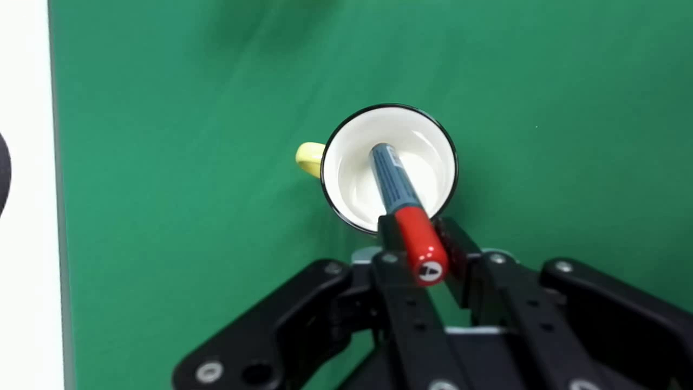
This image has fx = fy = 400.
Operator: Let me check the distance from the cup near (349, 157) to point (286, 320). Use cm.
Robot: The distance is about 18.6 cm.
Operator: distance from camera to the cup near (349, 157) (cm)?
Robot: The depth is 27.3 cm.
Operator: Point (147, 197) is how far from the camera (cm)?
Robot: 40.0 cm or so.
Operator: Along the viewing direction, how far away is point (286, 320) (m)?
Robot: Around 0.097 m.
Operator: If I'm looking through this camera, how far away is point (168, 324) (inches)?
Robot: Depth: 14.5 in.
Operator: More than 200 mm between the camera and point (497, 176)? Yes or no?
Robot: Yes
